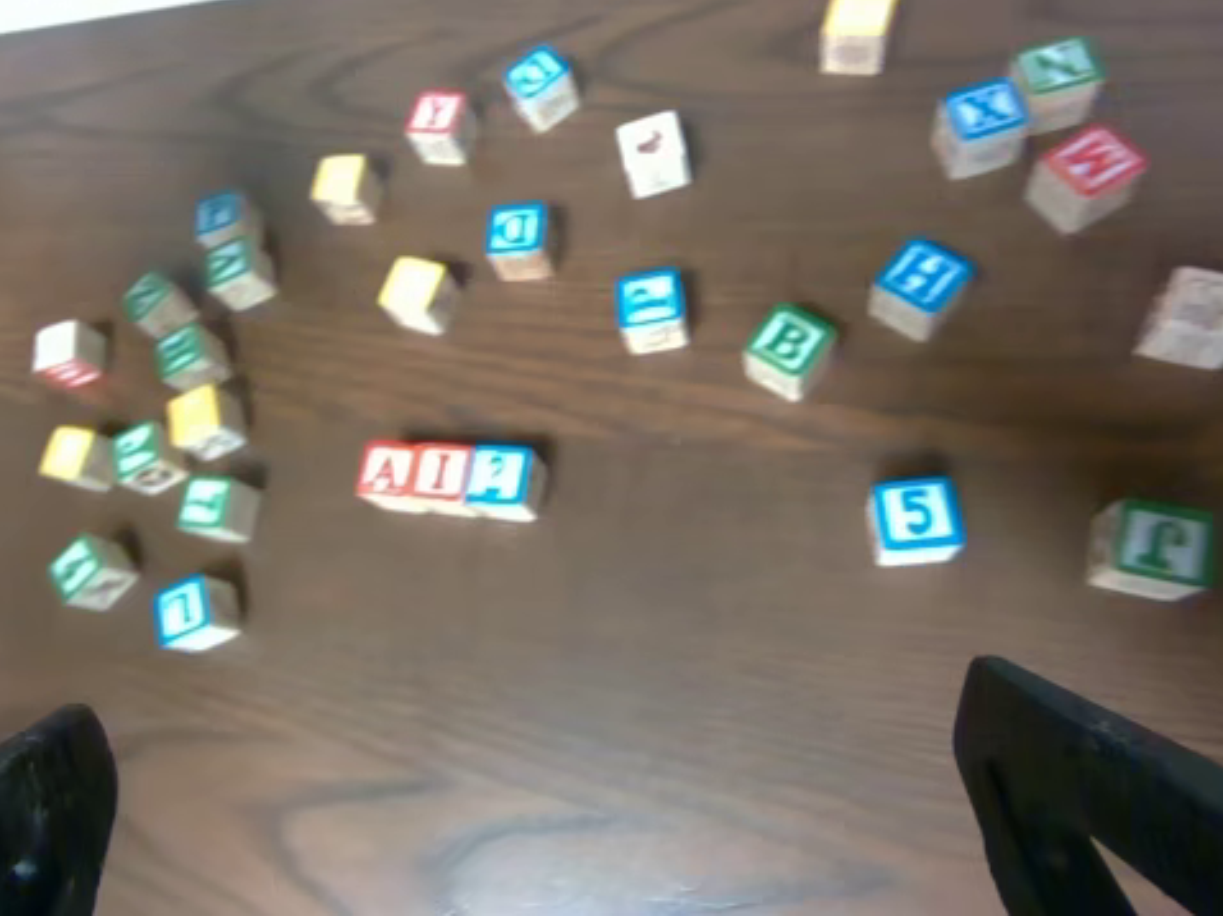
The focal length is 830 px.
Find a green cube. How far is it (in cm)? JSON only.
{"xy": [791, 344], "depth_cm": 38.2}
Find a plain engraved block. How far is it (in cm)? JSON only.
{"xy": [93, 569], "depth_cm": 46.6}
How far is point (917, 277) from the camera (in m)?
0.374
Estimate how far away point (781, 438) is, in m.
0.400
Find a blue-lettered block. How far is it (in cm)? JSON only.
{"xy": [922, 280], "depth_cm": 37.3}
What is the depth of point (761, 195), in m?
0.447
